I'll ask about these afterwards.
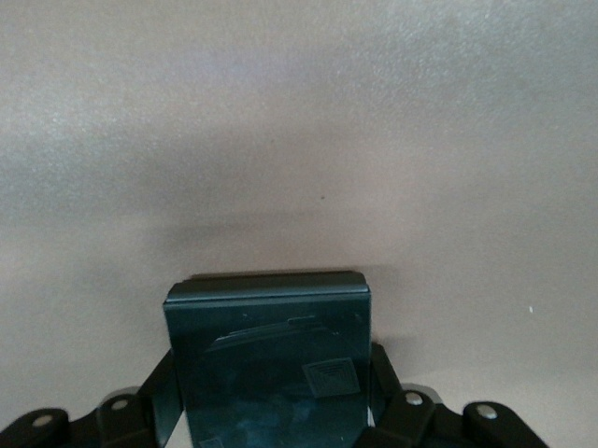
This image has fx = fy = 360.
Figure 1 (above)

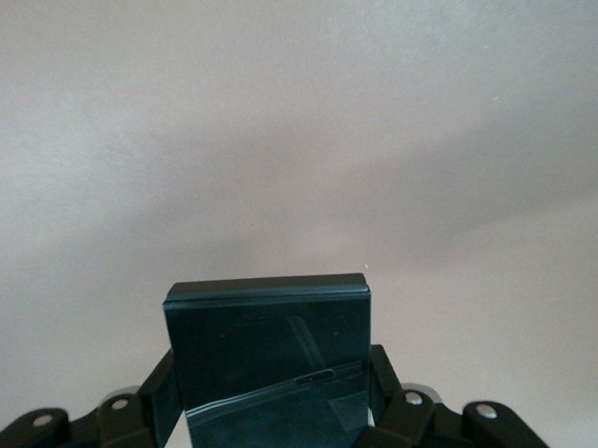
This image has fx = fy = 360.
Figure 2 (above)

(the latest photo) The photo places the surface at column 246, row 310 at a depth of 124 millimeters.
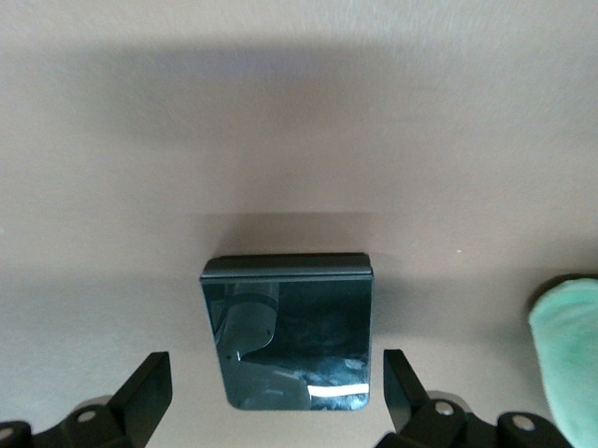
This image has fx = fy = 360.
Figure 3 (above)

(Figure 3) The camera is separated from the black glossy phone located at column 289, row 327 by 154 millimeters.
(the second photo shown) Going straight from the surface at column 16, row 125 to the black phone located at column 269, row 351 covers 252 millimeters.
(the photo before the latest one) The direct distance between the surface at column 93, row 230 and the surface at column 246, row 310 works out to 213 millimeters.
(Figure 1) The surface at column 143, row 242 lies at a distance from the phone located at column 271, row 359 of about 63 millimeters.
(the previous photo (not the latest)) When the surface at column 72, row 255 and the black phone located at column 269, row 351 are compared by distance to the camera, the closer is the black phone located at column 269, row 351.
